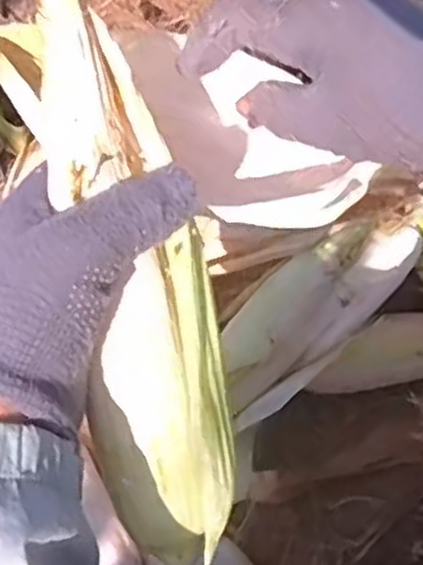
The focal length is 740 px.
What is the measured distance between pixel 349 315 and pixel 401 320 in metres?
0.056

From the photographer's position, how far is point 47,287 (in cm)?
23.9

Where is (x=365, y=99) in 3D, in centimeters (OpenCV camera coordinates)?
(6.0, -7.2, 29.7)

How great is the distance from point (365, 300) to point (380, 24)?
15.37 inches

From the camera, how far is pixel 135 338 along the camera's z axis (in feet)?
0.923

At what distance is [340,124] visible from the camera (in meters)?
0.308

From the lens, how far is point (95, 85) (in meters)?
0.283

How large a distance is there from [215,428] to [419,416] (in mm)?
463

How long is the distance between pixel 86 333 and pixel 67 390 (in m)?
0.021

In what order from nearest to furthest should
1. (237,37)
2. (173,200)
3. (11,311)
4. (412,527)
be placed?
(11,311) < (173,200) < (237,37) < (412,527)

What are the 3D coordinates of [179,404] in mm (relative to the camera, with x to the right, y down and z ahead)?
(-12, 46, 281)

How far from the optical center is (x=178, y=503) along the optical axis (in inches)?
11.12

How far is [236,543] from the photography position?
65.0 centimetres

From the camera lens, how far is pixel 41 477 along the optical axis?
0.741ft

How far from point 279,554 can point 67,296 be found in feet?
1.586

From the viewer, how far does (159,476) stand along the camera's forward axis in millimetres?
281

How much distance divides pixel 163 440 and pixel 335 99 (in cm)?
15.0

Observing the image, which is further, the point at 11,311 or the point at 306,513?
the point at 306,513

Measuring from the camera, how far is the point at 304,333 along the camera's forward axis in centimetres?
63.6

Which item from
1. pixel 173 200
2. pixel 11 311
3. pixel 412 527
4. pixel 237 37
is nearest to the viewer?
pixel 11 311

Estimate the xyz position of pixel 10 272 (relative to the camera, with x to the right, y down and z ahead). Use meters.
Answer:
(-0.067, -0.003, 0.244)

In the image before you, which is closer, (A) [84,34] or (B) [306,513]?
(A) [84,34]

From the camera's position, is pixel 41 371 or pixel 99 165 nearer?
pixel 41 371
